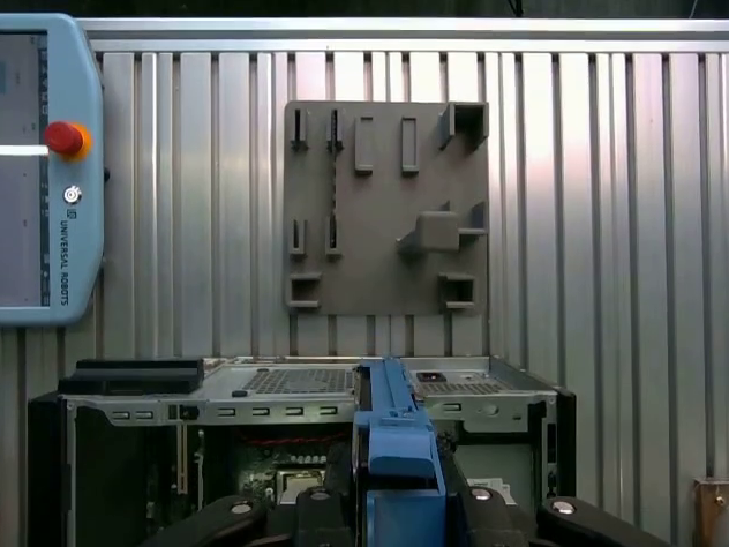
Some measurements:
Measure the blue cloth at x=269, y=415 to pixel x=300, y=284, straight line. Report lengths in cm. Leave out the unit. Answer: Not in this picture
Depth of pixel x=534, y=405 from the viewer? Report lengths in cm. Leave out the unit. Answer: 30.5
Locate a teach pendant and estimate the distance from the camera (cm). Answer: x=40, y=171, 42.7 cm
